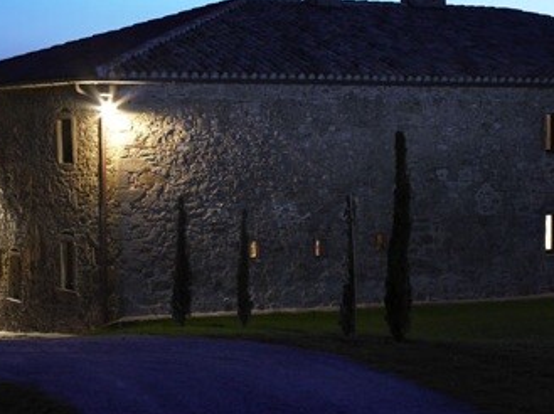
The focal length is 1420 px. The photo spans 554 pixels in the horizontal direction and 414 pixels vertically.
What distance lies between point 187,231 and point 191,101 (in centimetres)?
279

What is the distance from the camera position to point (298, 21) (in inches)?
1378

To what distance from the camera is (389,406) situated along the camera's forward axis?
1564 cm

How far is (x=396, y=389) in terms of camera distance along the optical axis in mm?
16876

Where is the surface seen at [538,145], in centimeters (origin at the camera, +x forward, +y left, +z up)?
(3386, -630, 148)

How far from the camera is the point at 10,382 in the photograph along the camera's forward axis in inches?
706

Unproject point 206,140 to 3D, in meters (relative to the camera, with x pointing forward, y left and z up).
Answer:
(30.62, 1.51, 1.43)

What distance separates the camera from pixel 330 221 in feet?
104

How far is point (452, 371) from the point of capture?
18.4 metres

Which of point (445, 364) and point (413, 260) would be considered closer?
point (445, 364)

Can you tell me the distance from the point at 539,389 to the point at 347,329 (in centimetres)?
707

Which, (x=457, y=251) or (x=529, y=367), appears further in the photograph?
(x=457, y=251)

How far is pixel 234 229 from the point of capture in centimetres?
3104

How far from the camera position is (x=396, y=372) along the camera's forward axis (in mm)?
18355

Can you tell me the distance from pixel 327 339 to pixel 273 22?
44.9ft

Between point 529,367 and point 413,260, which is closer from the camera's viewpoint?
point 529,367

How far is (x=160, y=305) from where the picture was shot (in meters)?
30.6

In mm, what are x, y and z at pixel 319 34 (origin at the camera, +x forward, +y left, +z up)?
(34223, -1018, 4180)

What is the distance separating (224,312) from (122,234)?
2814 millimetres

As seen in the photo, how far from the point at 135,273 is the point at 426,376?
44.2 ft

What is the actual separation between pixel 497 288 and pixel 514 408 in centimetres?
1849
